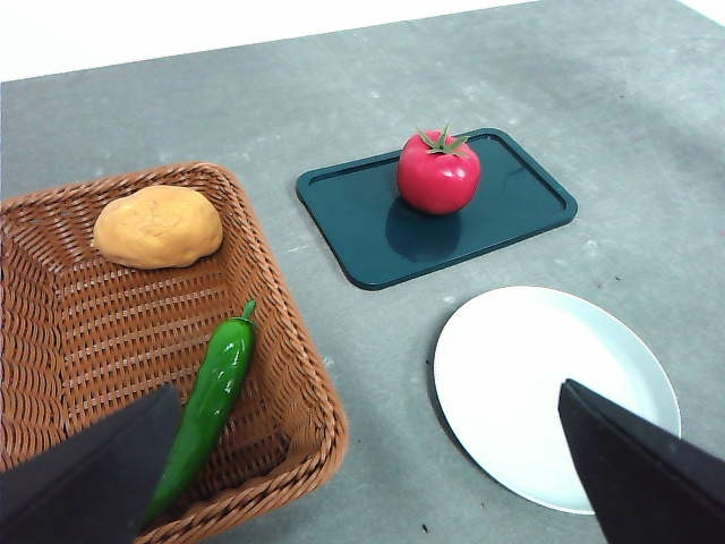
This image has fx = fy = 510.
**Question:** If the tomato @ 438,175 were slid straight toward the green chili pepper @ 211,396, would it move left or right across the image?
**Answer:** Left.

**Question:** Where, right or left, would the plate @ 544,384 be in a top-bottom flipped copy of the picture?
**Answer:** Right.

